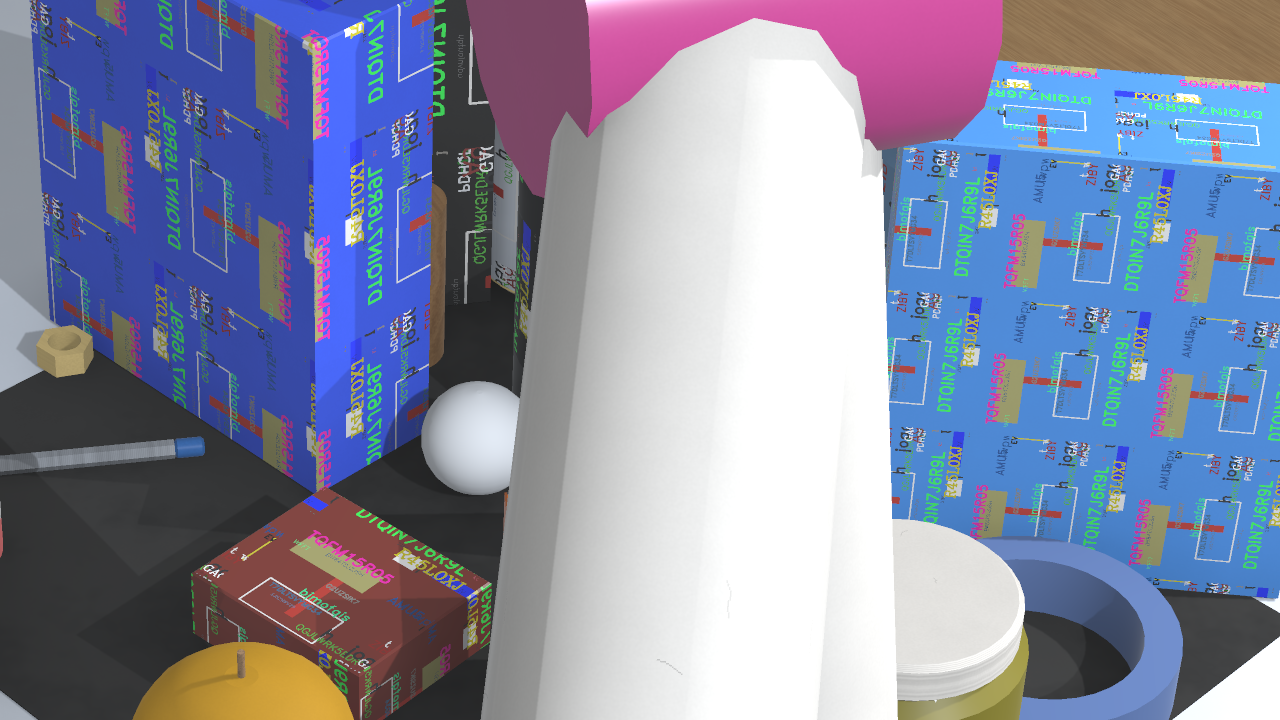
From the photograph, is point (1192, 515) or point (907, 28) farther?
point (1192, 515)

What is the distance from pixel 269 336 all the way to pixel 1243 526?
1.192 feet

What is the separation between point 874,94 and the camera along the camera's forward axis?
810 mm

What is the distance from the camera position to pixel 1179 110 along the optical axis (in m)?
1.19

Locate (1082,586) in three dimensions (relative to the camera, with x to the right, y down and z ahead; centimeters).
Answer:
(16.0, 8.2, 124.5)

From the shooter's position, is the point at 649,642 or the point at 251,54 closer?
the point at 649,642

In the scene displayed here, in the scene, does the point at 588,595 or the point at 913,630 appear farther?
the point at 913,630

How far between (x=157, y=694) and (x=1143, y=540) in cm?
37.4

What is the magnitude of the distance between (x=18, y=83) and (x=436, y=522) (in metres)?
0.36

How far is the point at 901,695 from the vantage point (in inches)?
41.40

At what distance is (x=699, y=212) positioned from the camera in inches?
30.15

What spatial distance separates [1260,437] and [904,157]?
0.566 feet

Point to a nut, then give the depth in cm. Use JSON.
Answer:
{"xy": [64, 351], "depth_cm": 134.2}

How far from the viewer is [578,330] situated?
763 mm

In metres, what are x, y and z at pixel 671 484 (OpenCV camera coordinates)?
(0.007, 0.027, 0.740)

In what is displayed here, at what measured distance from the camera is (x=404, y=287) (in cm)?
127.7

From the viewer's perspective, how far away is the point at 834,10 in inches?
31.20

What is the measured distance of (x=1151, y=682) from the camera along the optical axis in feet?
3.92
